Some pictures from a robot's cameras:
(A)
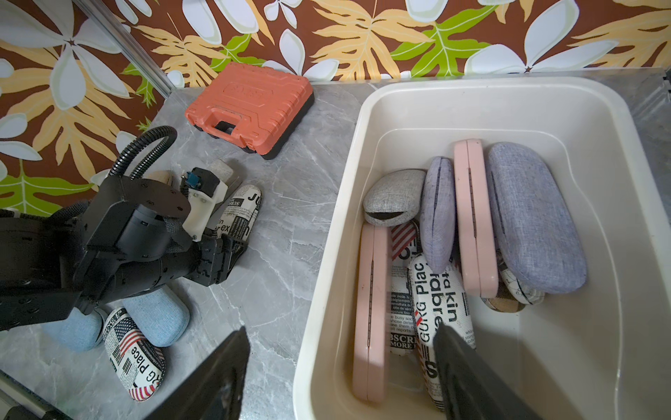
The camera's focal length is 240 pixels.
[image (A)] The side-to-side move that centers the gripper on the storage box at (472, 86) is 14.1 cm to the right.
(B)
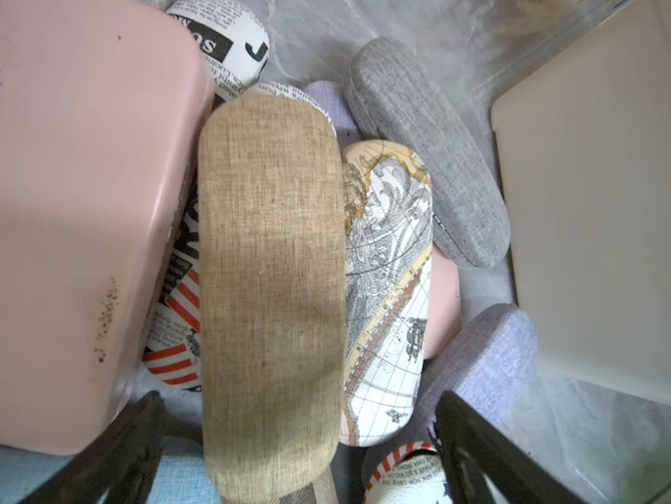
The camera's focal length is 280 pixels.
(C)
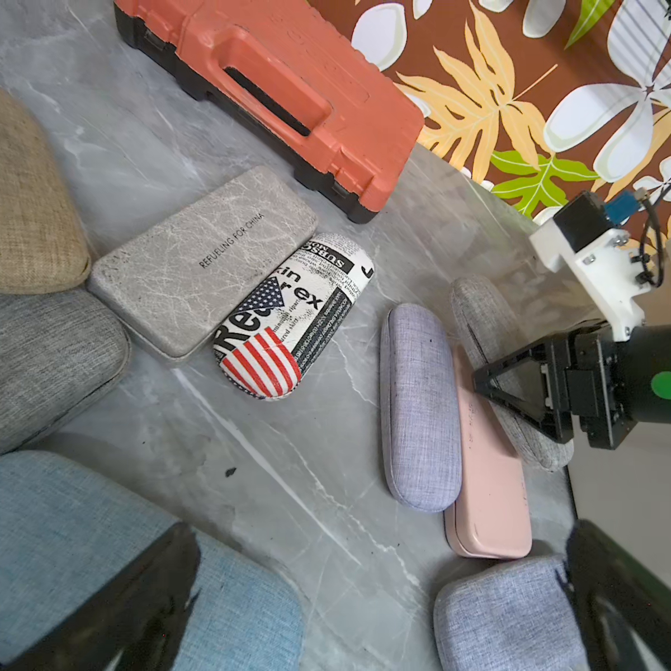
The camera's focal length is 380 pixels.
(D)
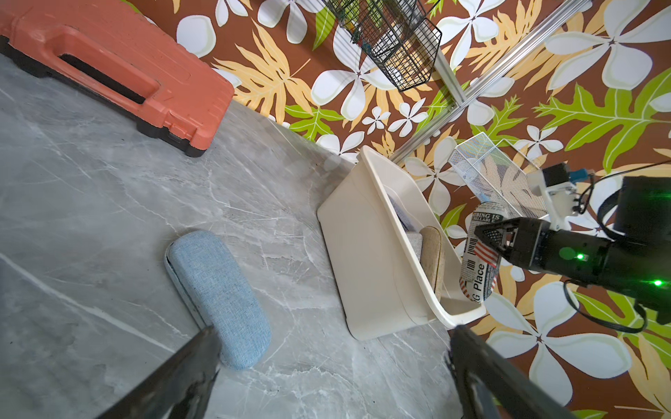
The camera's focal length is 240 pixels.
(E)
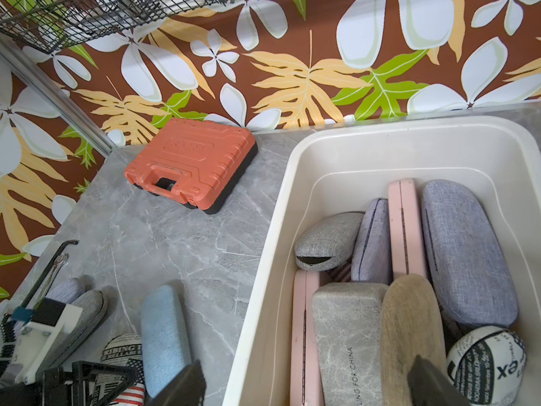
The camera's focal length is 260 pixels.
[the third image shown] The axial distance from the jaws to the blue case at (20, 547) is 3.0 cm.
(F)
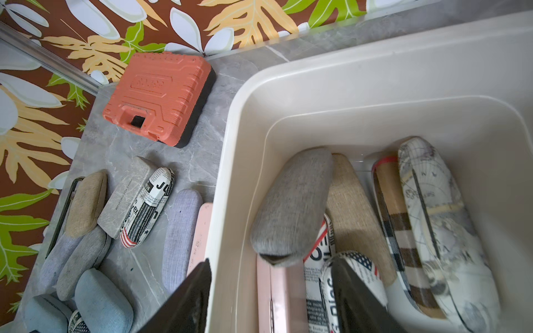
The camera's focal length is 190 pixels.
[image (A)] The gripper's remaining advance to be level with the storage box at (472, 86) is 21.0 cm.
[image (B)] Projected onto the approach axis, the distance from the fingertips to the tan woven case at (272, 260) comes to 3.2 cm.
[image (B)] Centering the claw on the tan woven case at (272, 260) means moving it 1.0 cm to the left and 3.5 cm up.
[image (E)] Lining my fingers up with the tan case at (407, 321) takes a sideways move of 6.9 cm to the right.
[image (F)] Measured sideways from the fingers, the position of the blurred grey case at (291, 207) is 2.1 cm to the right.
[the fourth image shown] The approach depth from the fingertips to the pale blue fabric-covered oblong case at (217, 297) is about 12.7 cm.
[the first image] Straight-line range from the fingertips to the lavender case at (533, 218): 21.9 cm.
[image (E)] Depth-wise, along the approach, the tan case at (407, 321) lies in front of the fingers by 6.4 cm.
